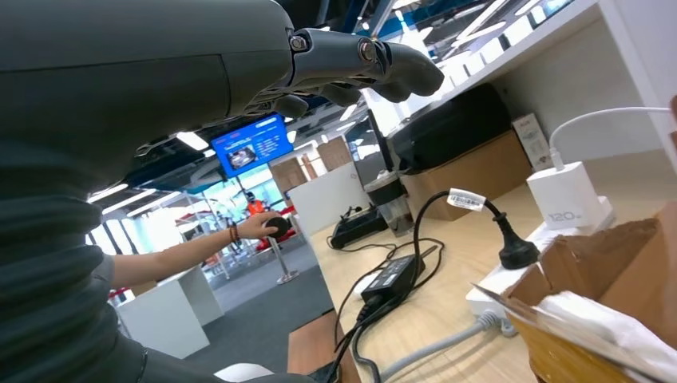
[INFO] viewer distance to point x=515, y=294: 213 mm
